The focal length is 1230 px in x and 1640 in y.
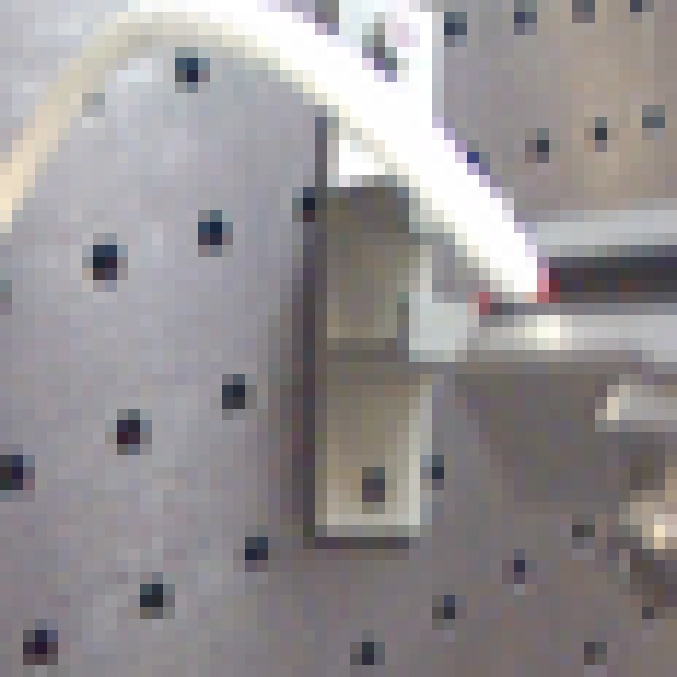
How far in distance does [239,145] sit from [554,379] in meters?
0.13

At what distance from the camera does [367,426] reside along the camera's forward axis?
0.849ft

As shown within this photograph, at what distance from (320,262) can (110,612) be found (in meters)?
0.07

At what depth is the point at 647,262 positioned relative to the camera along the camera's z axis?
0.13m

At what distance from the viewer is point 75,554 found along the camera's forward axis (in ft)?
0.72

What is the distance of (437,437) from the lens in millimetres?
276

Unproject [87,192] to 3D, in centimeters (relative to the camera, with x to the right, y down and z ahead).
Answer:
(-4.6, -2.0, 22.1)

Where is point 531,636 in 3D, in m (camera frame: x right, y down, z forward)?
(0.047, 0.055, 0.296)

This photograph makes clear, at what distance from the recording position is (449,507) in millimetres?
278

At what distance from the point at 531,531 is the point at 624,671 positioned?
0.163 feet

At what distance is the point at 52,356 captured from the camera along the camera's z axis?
0.710 feet

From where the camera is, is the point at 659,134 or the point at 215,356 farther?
the point at 659,134

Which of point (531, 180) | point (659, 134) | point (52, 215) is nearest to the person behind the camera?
point (52, 215)

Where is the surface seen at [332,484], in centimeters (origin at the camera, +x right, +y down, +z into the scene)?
(-0.1, 2.3, 25.2)

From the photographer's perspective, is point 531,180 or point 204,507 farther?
point 531,180

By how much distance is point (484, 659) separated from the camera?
0.28m

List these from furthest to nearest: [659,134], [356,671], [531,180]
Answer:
[659,134] > [531,180] > [356,671]

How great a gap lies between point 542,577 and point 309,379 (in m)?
0.08

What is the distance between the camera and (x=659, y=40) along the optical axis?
334 millimetres

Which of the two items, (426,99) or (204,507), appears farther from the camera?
(426,99)

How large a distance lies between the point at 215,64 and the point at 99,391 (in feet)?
0.18

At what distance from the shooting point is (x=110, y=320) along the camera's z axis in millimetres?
224
